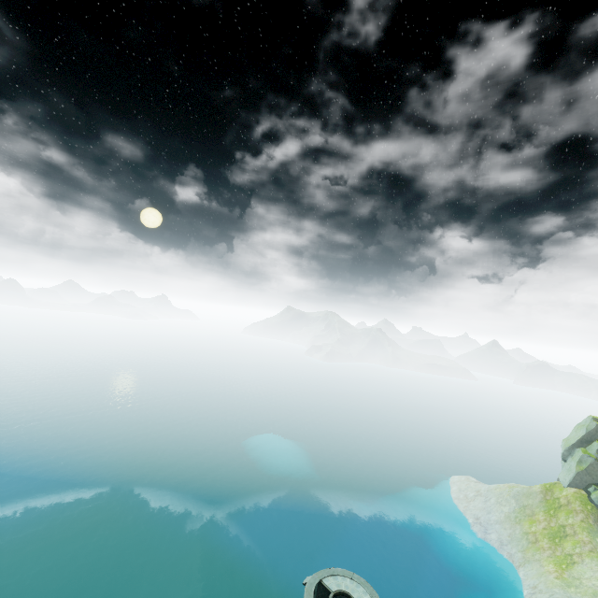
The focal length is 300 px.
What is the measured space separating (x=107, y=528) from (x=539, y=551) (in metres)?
81.7

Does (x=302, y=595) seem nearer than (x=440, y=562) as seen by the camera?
Yes

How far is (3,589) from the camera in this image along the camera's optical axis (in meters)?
48.9

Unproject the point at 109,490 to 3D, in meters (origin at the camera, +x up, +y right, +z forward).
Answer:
(-44.69, -44.26, 69.94)

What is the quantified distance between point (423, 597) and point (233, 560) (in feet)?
115

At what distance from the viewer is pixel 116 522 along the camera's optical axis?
62469 millimetres

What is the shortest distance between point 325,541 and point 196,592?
2536 centimetres

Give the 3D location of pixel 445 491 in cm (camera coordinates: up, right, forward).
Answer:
(-4904, 3717, 7600)

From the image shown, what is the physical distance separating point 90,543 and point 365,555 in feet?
177

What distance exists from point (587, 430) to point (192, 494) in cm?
8946

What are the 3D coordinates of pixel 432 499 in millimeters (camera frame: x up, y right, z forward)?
(-49058, 32591, 73188)

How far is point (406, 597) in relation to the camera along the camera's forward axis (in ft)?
170

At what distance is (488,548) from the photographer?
2261 inches

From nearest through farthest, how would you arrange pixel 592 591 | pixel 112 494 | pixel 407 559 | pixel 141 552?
pixel 592 591
pixel 141 552
pixel 407 559
pixel 112 494

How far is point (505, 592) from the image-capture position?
4988 centimetres

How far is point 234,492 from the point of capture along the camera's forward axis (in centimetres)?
7800

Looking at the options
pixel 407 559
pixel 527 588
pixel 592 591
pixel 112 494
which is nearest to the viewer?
pixel 592 591

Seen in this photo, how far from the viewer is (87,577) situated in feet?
165

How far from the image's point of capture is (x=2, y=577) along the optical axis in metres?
49.7

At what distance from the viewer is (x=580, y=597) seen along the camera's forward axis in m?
42.3

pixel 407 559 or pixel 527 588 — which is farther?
pixel 407 559

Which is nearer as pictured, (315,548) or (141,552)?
(141,552)

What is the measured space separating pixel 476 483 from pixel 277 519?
165 ft
